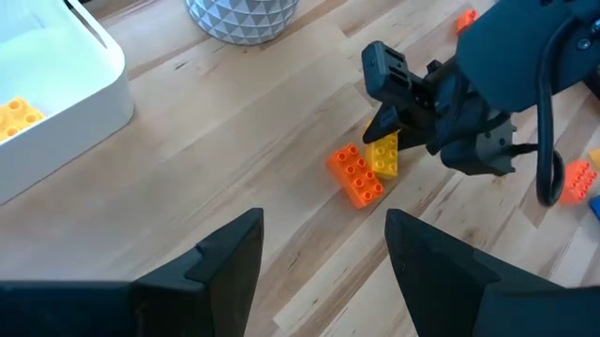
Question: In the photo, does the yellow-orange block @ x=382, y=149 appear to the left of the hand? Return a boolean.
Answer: False

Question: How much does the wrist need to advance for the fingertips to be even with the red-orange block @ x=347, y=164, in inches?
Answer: Around 8.3 inches forward.

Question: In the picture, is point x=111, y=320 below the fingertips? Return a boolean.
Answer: True.

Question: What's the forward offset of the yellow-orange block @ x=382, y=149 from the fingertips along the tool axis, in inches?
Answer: It's 8.6 inches.

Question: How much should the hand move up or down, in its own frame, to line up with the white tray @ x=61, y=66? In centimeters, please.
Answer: The up/down move of the end effector in its own frame that lines it up with the white tray @ x=61, y=66 is 5.1 centimeters up.

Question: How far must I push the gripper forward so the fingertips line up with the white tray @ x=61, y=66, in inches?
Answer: The white tray @ x=61, y=66 is 7.9 inches ahead.

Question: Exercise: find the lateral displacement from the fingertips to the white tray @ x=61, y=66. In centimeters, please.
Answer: Roughly 23.7 centimeters to the left.

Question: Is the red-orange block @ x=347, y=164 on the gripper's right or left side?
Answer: That's right.

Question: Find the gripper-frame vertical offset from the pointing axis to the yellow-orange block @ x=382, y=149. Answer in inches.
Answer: The gripper should go 1.3 inches down.

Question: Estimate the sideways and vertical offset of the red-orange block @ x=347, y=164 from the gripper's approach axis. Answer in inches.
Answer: Go 1.5 inches to the right and 1.9 inches down.

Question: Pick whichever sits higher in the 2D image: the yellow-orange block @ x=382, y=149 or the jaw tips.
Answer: In the 2D image, the yellow-orange block @ x=382, y=149 appears higher than the jaw tips.

